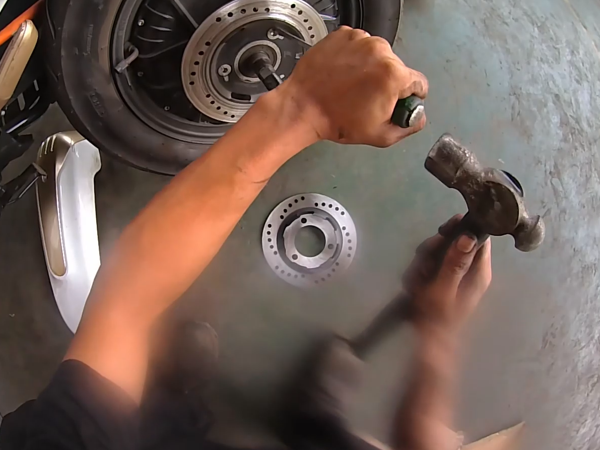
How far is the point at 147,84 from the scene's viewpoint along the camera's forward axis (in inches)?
12.37

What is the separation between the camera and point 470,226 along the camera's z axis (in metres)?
0.219

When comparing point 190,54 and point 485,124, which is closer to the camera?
point 190,54

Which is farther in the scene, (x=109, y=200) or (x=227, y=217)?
(x=109, y=200)

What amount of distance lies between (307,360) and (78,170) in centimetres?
62.1

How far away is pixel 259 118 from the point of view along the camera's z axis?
0.730 feet

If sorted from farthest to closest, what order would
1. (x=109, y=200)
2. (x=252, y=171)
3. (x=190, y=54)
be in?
(x=109, y=200) > (x=190, y=54) > (x=252, y=171)

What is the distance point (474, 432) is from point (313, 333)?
53.9cm

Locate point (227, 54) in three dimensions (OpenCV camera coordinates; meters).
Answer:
(-0.074, -0.183, 0.289)

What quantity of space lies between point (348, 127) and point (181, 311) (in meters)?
0.521

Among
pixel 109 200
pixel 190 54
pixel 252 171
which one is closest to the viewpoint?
pixel 252 171

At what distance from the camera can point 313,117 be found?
0.715 ft

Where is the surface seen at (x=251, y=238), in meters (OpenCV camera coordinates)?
(-0.091, 0.026, 0.578)

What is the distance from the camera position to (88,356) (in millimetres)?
177

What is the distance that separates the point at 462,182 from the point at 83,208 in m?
0.651

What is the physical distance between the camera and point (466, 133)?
581mm

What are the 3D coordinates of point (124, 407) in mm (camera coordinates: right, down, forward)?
(-118, 131, 163)

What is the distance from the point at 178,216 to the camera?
0.222m

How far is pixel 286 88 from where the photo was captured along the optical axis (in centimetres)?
22.3

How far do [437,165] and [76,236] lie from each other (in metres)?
0.635

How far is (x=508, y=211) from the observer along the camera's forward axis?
18.3 centimetres

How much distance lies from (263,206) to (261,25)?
1.154 feet
